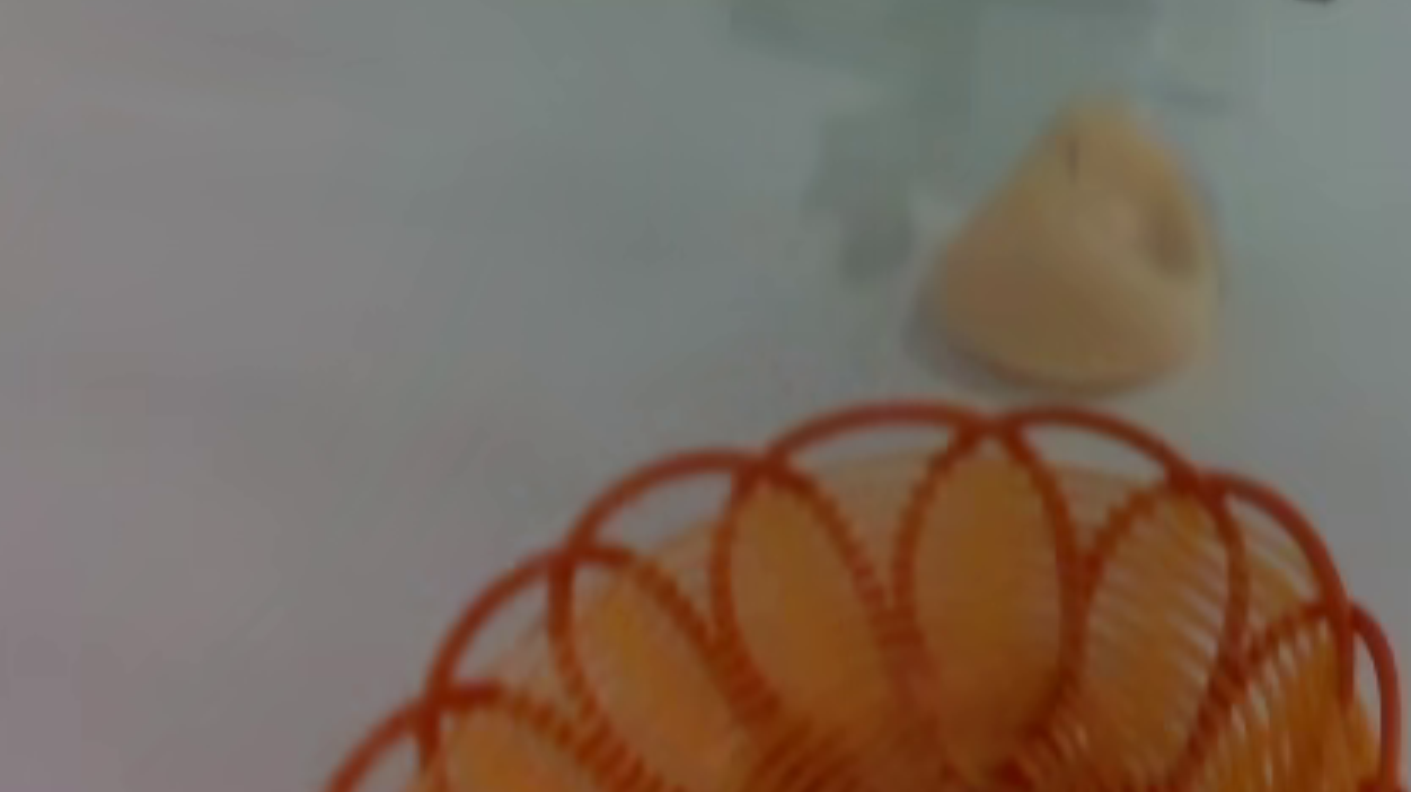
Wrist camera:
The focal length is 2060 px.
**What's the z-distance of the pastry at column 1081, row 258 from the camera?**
Approximately 40.7 centimeters

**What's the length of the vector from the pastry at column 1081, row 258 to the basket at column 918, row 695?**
Approximately 10.9 centimeters

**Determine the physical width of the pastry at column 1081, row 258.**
Approximately 5.3 centimeters

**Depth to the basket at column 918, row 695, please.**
Approximately 32.3 centimeters

